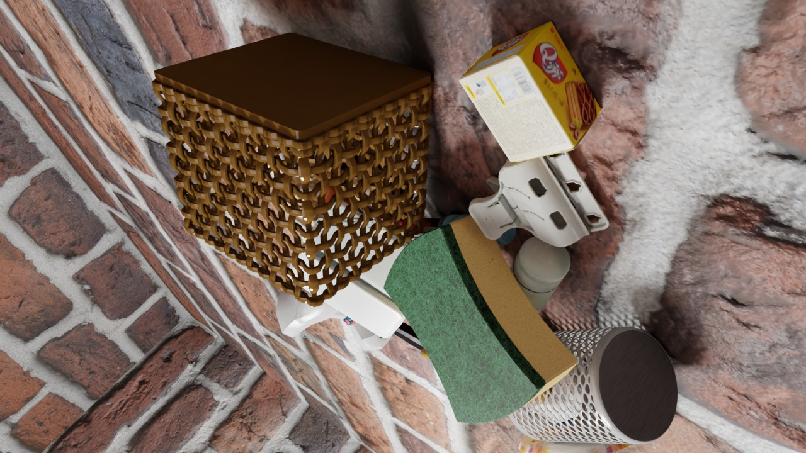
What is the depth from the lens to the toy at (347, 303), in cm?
118.2
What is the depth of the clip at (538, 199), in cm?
67.1
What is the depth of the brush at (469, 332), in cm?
76.8
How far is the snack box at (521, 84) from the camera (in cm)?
55.9
